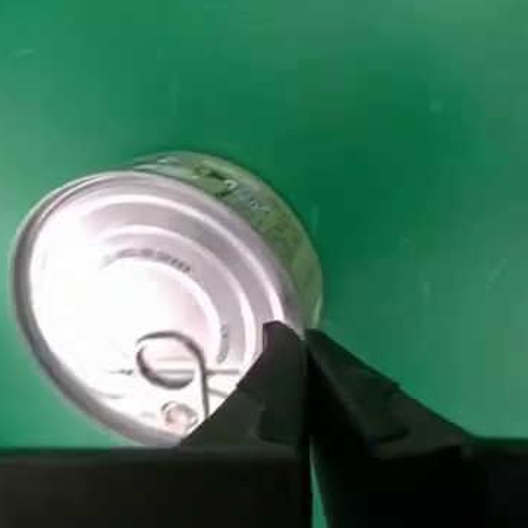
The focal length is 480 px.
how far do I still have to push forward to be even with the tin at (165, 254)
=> 2.2 cm.
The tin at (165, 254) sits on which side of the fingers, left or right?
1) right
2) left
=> 2)
